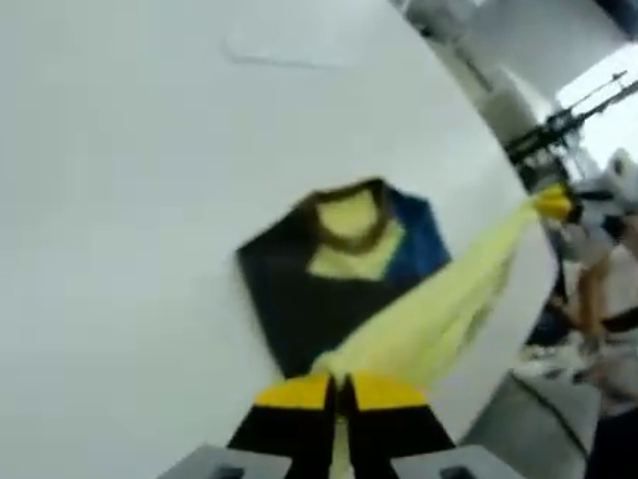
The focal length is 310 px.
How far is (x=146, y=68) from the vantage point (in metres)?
0.289

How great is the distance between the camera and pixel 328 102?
425mm

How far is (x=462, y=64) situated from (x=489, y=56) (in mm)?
504

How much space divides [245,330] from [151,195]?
5.61 inches

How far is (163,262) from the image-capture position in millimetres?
233

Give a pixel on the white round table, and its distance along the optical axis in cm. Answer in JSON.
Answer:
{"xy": [73, 191], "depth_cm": 20.7}

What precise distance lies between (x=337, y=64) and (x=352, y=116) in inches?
5.20

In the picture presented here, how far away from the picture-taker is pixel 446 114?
25.15 inches

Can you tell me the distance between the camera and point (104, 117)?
24.4cm

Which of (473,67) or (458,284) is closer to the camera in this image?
(458,284)

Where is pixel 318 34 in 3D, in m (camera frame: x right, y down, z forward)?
(-0.007, -0.385, 0.502)

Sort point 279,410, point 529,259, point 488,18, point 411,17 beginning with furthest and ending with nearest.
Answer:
point 488,18
point 411,17
point 529,259
point 279,410

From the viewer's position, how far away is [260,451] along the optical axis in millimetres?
65

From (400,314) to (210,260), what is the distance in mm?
167

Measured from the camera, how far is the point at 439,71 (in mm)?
762

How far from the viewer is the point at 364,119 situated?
0.453 meters

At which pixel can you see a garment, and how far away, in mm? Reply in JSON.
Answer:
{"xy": [296, 289], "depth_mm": 270}

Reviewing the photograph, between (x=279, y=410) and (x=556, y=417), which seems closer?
(x=279, y=410)

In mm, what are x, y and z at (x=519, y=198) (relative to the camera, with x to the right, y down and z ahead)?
(515, -106, 689)
